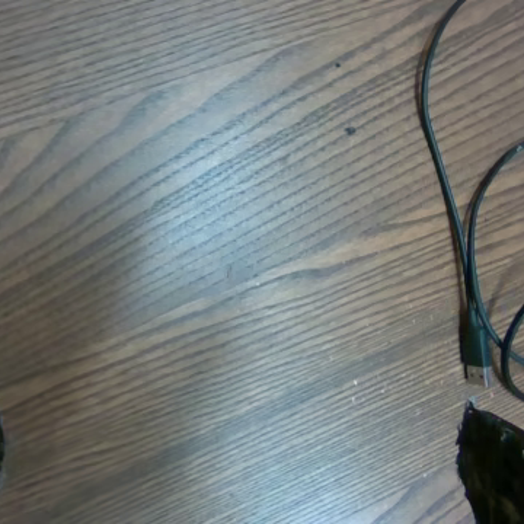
- end effector lateral offset to the small plug connector located at (473, 336): right: 6 in
- measured depth of the small plug connector located at (473, 336): 12 in
